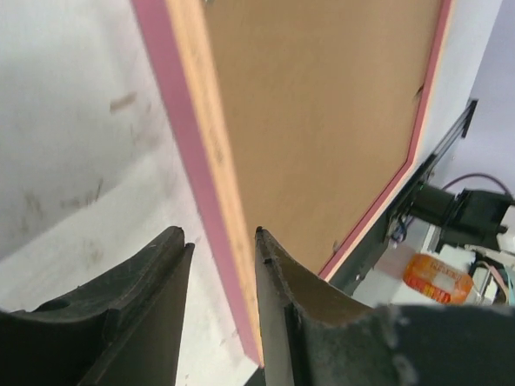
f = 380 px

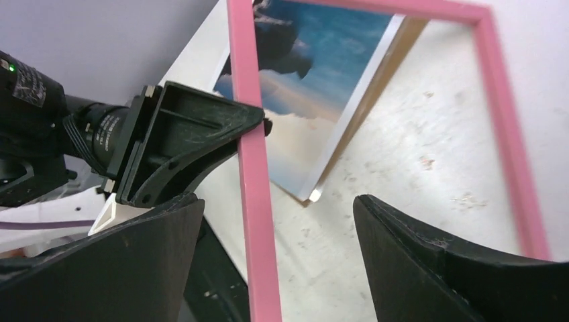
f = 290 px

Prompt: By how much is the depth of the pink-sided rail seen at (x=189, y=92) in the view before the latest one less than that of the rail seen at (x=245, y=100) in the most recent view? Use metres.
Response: 0.088 m

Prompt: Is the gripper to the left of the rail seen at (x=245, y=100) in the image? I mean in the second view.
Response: No

